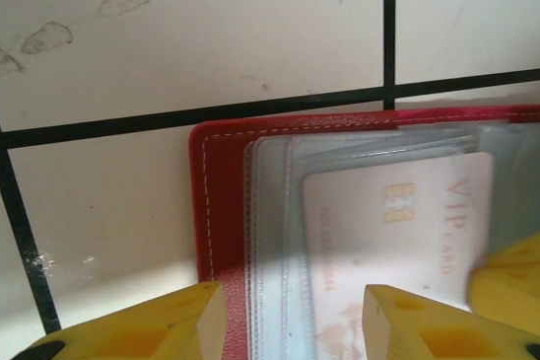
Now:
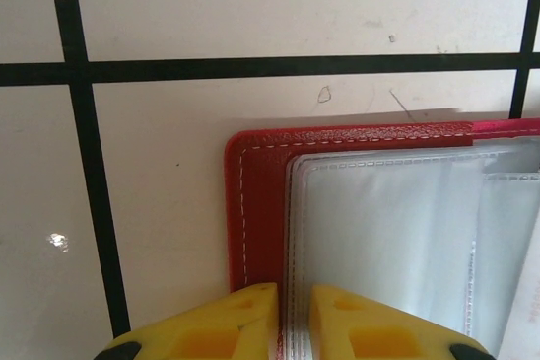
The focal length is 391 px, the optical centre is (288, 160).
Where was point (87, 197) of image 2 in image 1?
[14, 241]
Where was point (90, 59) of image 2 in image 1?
[3, 130]
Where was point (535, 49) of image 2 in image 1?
[397, 82]
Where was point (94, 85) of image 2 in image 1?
[9, 150]
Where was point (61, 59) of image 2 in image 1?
out of view
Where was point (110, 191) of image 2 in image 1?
[34, 235]
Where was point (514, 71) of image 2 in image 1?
[382, 101]
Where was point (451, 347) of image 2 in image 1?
on the gripper
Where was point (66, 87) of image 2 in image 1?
out of view
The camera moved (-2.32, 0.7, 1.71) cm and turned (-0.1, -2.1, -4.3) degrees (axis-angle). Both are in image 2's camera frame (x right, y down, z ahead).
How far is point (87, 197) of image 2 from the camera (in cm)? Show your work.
Match in image 1: (14, 241)
Lens distortion: small
With the camera's turn undone = (14, 241) rotated by (0.1, 2.1, 4.3) degrees = (30, 219)
Disparity in x = 30 − 87 = -57 px
Pixels from centre = 30 − 288 = -258 px
Depth = (focal length × move right − pixels from centre × move ahead) / disparity = (391 × (-2.32) − (-258) × 1.71) / (-57) = (-907.12 − (-441.18)) / (-57) = -465.94 / (-57) = 8.2 cm
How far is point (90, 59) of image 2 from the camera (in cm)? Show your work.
Match in image 1: (3, 130)
Lens distortion: small
With the camera's turn undone = (3, 130) rotated by (0.1, 2.1, 4.3) degrees = (27, 110)
Disparity in x = 27 − 90 = -63 px
Pixels from centre = 27 − 288 = -261 px
Depth = (focal length × move right − pixels from centre × move ahead) / disparity = (391 × (-2.32) − (-261) × 1.71) / (-63) = (-907.12 − (-446.31)) / (-63) = -460.81 / (-63) = 7.3 cm
